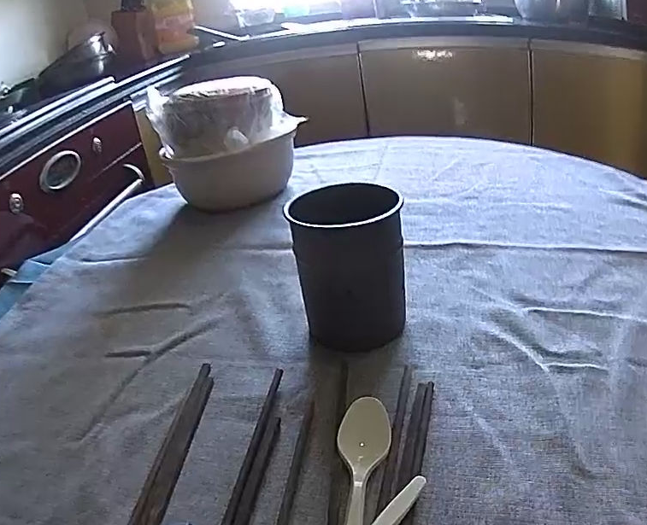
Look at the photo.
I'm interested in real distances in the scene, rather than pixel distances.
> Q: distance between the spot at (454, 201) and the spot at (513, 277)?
181 mm
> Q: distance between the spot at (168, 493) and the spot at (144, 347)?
169 mm
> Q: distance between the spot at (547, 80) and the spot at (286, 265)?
1049 mm
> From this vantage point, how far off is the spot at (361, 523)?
244 mm
